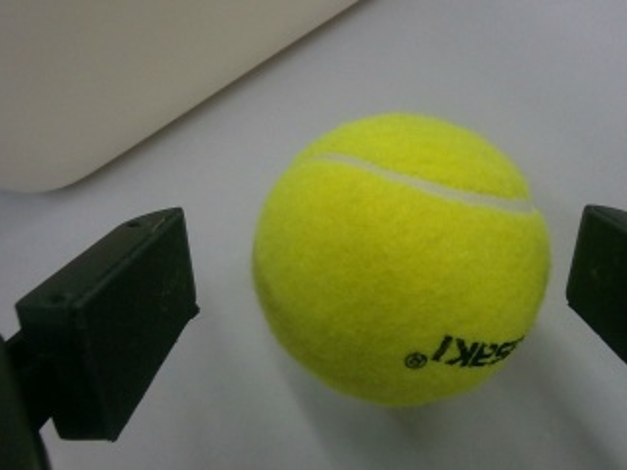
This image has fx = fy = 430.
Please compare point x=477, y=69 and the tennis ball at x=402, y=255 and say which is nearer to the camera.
The tennis ball at x=402, y=255, I think.

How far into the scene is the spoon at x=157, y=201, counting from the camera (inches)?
I'd need a view that shows the spoon, and this one doesn't.

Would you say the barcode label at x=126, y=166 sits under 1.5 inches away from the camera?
I don't see any barcode label in this image.

